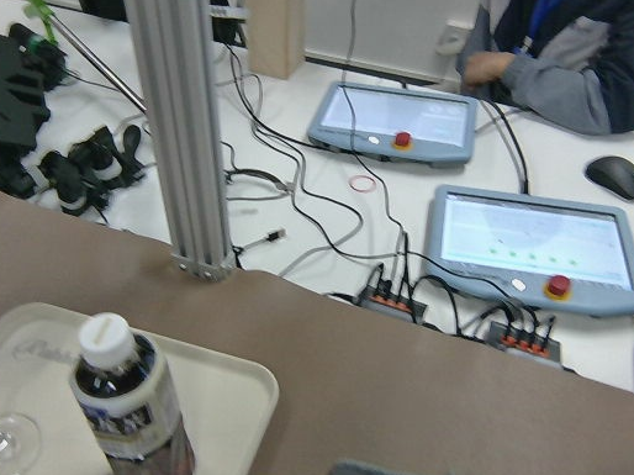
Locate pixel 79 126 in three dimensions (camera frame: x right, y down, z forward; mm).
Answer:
(-438, -205, 1065)

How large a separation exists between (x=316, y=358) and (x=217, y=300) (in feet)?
0.434

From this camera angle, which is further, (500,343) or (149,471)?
(500,343)

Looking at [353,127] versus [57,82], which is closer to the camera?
[353,127]

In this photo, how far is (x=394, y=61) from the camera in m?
2.515

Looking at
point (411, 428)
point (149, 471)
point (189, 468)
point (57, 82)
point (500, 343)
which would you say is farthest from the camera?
point (57, 82)

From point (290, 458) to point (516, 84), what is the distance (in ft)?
2.929

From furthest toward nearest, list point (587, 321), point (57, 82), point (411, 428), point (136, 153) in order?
point (57, 82)
point (136, 153)
point (587, 321)
point (411, 428)

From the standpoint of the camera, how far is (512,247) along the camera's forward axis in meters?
0.819

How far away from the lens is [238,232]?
2.867ft

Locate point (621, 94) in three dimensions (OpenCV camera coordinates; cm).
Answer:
(56.2, -26.5, 102.7)

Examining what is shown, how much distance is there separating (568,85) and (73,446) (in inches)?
39.24

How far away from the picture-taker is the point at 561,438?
1.764 ft

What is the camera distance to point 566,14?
114.5 centimetres

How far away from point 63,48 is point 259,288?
0.912 metres

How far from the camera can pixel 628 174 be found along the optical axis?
3.101ft

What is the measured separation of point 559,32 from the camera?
1.167 m

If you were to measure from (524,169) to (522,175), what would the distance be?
12mm

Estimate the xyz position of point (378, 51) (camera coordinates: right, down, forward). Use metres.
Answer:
(0.272, -0.830, 2.511)

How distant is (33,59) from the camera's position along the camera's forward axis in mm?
1100

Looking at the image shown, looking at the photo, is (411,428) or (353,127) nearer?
(411,428)

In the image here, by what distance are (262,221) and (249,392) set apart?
0.373 m

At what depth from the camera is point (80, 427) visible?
539 mm
